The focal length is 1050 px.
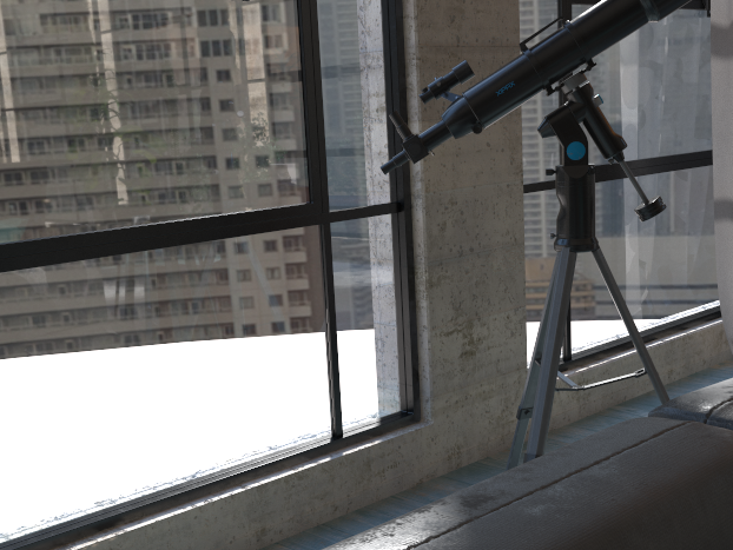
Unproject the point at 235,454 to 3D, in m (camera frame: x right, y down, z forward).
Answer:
(-0.34, 0.46, 2.65)

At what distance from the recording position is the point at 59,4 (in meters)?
2.24

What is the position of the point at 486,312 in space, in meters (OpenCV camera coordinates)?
(0.37, 0.12, 3.21)

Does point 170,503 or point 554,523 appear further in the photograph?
point 170,503

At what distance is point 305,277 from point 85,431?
73cm

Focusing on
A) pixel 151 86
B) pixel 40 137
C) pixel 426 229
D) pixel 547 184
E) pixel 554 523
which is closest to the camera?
pixel 554 523

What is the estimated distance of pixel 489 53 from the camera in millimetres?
3128

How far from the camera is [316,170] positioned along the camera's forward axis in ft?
9.09

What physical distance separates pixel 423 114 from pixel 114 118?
943mm

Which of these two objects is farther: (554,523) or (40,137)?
(40,137)

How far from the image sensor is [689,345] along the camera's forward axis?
4.10 metres

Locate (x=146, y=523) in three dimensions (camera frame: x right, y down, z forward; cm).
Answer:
(-51, 58, 240)

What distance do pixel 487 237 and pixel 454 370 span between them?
0.42 meters

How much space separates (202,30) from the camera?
2.50m

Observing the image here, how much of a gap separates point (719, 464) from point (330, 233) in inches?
69.7

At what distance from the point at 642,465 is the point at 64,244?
152 centimetres

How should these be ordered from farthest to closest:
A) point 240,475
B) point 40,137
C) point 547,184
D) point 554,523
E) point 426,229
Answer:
point 547,184 → point 426,229 → point 240,475 → point 40,137 → point 554,523

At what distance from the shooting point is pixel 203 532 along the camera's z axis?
8.24ft

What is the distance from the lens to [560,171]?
2422 millimetres

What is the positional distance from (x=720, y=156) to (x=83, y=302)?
2.54m

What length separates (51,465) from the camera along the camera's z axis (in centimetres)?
229

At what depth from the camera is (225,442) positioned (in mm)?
2631

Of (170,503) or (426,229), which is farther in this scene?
(426,229)
